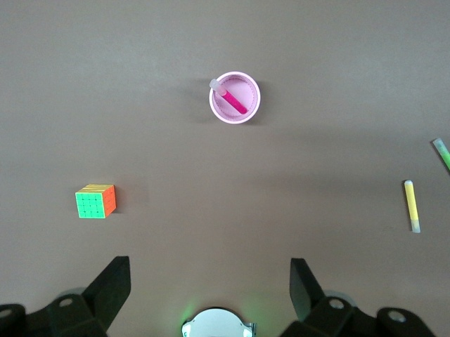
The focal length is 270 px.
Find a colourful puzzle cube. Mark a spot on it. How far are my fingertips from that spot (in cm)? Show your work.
Where the fingertips would meet: pixel (209, 274), depth ≈ 16.4 cm
Colourful puzzle cube: pixel (95, 199), depth ≈ 57.9 cm
Ahead = object depth − fingertip depth = 57.9 − 16.4 = 41.5 cm
Right of the fingertips ≈ -26.9 cm
Down from the fingertips ≈ -0.2 cm
Straight-line distance = √(ahead² + right² + down²) = √(41.5² + (-26.9)² + (-0.2)²) = 49.5 cm
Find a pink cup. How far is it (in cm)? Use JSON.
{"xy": [238, 83], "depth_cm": 55.6}
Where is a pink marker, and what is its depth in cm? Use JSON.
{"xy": [214, 84], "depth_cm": 46.0}
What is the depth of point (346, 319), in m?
0.096
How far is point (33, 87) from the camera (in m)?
0.578
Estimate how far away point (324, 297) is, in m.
0.114
